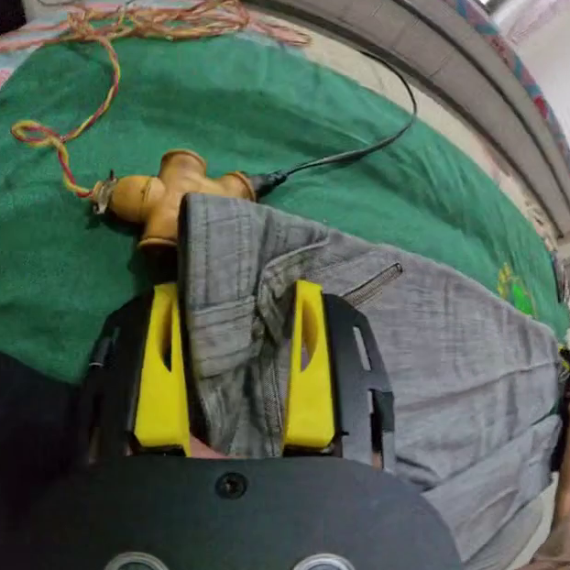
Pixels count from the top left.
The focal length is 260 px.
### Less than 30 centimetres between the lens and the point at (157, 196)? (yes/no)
yes

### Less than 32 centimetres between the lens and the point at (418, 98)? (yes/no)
no

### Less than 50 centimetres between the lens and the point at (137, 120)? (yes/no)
yes

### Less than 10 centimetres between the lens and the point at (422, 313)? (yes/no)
no

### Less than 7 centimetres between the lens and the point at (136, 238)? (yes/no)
no

